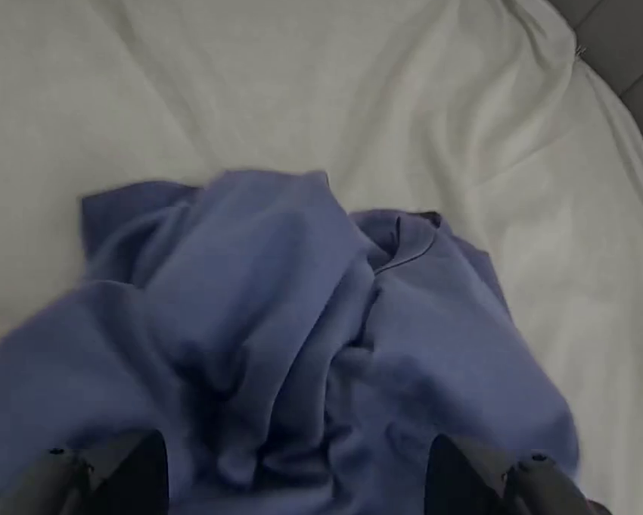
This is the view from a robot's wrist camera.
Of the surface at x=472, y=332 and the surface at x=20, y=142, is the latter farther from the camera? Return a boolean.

true

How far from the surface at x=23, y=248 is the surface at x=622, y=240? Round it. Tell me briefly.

It's about 0.56 metres.

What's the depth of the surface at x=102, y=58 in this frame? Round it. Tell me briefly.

Estimated at 0.24 metres.

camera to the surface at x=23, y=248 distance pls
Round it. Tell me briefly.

That's 0.17 metres.

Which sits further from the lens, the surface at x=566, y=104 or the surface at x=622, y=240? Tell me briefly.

I'd go with the surface at x=566, y=104.

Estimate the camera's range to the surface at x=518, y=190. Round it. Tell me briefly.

Depth: 0.37 metres.

